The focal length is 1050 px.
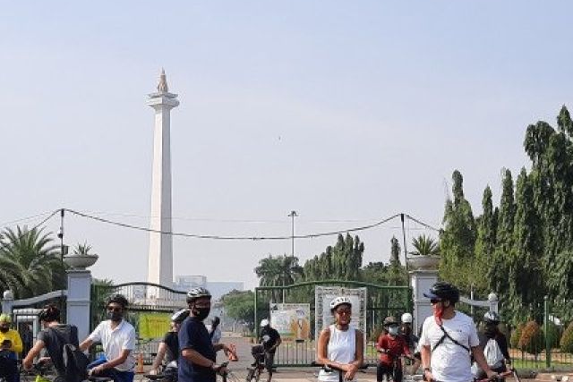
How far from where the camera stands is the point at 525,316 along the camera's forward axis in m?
58.2

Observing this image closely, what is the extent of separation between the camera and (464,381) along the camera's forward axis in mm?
9799

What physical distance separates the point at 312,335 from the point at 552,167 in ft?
93.9

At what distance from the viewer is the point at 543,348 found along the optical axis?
4866 centimetres

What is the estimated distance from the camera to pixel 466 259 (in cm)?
7349

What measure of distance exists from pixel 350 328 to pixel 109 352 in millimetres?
2873

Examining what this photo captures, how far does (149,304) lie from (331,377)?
32675 millimetres

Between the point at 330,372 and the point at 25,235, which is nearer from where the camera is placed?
the point at 330,372

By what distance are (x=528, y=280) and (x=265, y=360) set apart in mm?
40879

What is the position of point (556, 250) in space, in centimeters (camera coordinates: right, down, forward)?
(1556, 346, 6064)

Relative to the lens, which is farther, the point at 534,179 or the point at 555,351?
the point at 534,179

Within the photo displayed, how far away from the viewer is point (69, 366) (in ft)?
34.0

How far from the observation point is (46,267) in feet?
175

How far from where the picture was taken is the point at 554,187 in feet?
200

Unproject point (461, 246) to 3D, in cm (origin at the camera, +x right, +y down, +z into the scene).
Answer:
(1266, 402, 7613)

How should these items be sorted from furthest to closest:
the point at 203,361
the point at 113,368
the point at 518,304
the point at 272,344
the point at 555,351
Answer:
the point at 518,304 → the point at 555,351 → the point at 272,344 → the point at 113,368 → the point at 203,361

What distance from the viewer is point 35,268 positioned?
170ft

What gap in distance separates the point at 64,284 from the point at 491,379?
42154 mm

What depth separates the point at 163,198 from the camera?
3083 inches

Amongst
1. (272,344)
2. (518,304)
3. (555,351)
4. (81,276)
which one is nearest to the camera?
(272,344)

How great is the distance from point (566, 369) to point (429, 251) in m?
38.2

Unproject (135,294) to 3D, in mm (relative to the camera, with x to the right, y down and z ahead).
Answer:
(-5717, 3939, 39969)

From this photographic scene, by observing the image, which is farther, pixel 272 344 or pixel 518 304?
pixel 518 304
